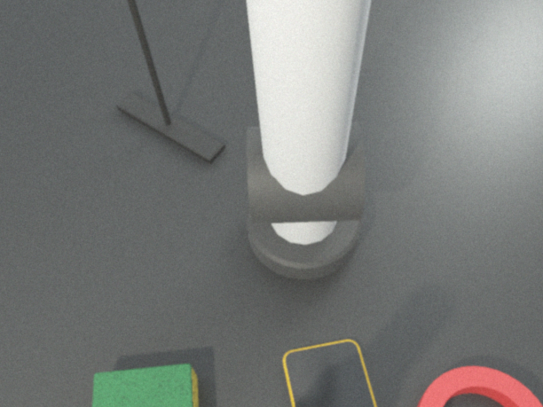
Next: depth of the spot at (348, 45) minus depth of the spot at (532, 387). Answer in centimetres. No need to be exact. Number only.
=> -21
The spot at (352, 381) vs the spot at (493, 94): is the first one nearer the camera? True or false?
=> true
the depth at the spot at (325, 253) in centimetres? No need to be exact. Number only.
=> 60
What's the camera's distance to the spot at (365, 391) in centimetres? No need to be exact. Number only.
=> 55
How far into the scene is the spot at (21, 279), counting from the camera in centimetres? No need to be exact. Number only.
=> 63
